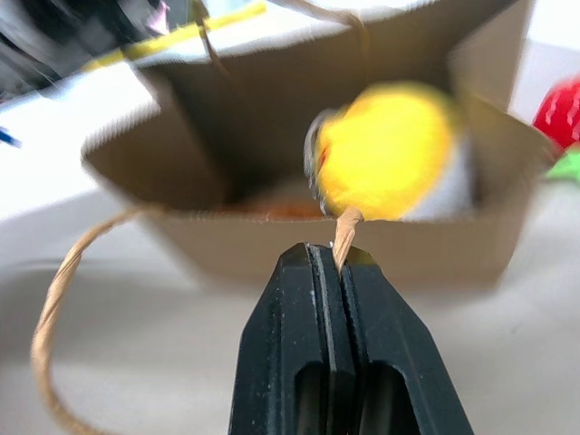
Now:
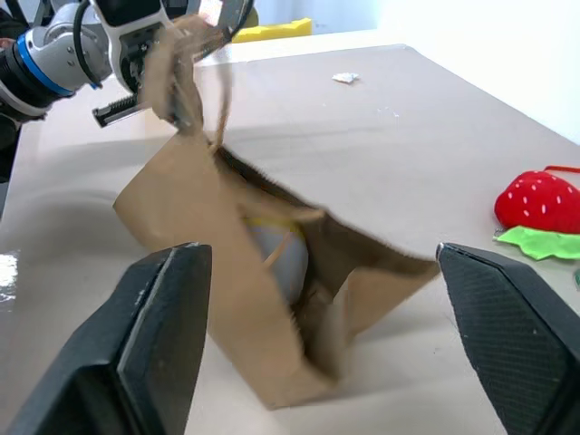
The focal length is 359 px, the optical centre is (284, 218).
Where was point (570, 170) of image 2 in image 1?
out of view
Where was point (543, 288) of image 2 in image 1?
on the gripper
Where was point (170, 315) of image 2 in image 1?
on the gripper
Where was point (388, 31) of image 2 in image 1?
out of view
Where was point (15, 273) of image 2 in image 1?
out of view
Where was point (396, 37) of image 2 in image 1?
out of view
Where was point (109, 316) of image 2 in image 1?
on the gripper
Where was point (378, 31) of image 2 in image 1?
out of view
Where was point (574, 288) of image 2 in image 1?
out of view
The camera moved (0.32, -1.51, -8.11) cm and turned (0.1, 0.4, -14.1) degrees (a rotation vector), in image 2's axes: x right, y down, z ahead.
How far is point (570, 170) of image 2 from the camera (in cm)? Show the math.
In image 1: out of view, so can't triangulate
Depth ≈ 45.7 cm
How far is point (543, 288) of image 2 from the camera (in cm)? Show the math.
In image 1: it moves with the camera, so can't triangulate
Depth ≈ 6.9 cm
